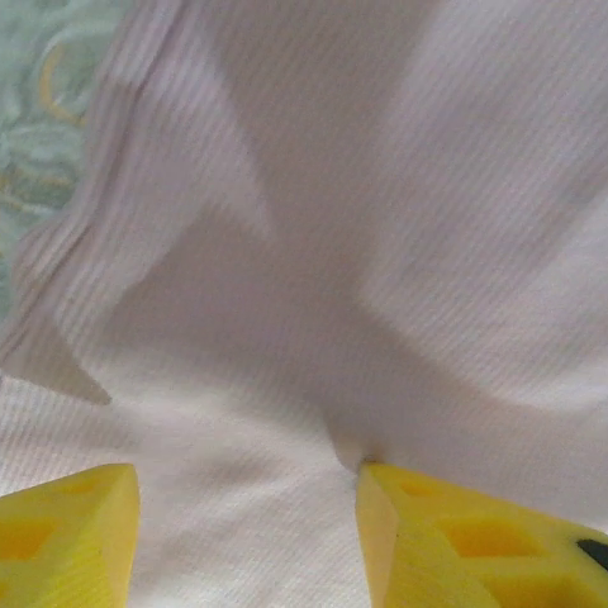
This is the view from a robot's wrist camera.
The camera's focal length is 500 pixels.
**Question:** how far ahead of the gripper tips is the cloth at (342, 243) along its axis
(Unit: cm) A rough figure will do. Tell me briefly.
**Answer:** The cloth: 1 cm.

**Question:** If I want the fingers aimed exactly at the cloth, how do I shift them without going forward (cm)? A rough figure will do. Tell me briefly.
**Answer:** 2 cm right and 5 cm up, then it's aligned.

